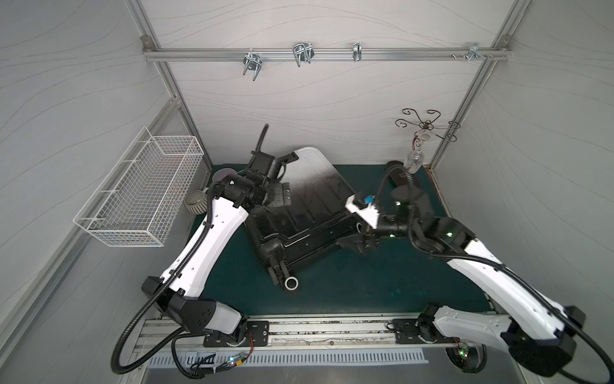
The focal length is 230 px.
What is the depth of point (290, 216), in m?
0.771
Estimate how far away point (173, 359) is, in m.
0.684
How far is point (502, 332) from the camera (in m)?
0.483
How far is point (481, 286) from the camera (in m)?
0.448
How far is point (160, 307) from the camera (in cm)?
41.5
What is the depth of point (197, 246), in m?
0.418
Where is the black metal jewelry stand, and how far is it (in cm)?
(397, 173), 118.5 cm
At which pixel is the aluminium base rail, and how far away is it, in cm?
(282, 331), 76.7 cm
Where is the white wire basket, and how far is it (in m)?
(149, 188), 0.732 m
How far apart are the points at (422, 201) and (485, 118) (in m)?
0.697
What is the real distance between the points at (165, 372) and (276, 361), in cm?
32.8
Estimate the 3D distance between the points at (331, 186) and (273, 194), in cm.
29.1
